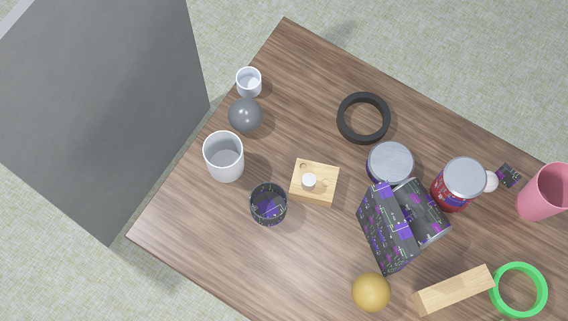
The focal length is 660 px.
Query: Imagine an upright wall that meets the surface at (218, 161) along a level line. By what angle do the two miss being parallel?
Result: around 90 degrees
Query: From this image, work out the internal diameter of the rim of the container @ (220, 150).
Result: around 6.5 cm
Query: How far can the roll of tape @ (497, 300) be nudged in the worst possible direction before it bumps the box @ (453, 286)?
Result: around 0.6 cm
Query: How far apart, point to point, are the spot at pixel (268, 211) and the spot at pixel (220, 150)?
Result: around 14.7 cm
